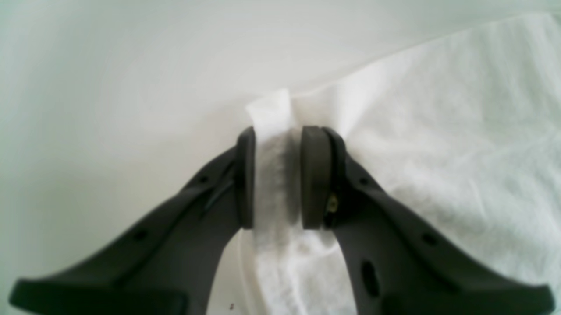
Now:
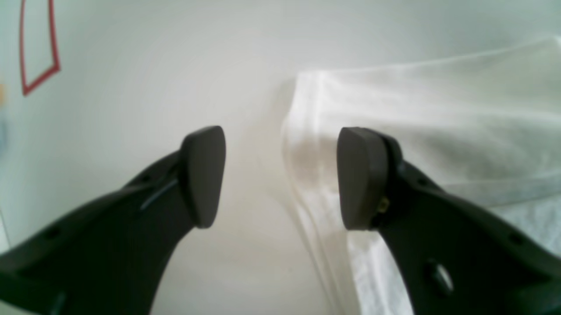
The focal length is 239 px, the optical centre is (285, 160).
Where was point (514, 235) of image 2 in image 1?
on the gripper
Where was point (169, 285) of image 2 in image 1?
out of view
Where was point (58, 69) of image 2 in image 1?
out of view
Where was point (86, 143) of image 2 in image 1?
out of view
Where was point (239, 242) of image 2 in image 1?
out of view
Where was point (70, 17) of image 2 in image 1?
out of view
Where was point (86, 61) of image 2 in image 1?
out of view
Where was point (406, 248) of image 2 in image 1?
on the gripper
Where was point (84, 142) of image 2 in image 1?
out of view
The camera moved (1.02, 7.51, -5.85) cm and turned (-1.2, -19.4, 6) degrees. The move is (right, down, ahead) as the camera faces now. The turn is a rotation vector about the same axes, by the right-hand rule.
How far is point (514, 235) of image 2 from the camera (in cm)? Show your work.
Match in image 1: it moves with the camera, so can't triangulate
Depth by eye ≈ 5.2 cm
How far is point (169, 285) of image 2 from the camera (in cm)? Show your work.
Match in image 1: out of view, so can't triangulate
Depth by eye ≈ 21.8 cm
